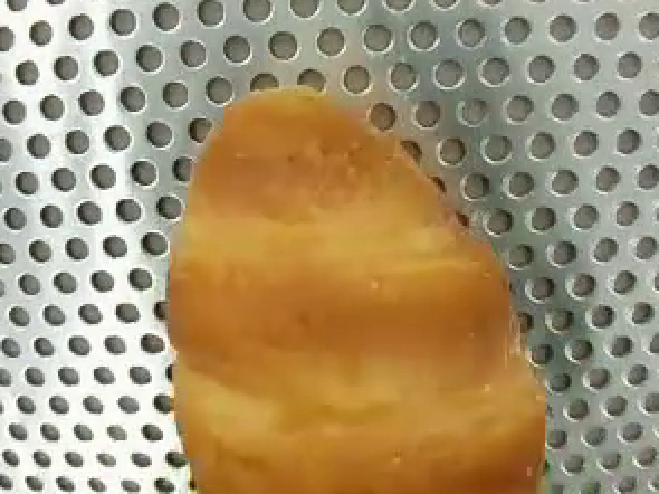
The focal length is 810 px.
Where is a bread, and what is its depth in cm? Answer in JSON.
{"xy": [358, 403], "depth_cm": 9.4}
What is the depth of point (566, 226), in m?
0.148
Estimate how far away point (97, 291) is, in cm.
15.4
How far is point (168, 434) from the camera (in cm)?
16.4
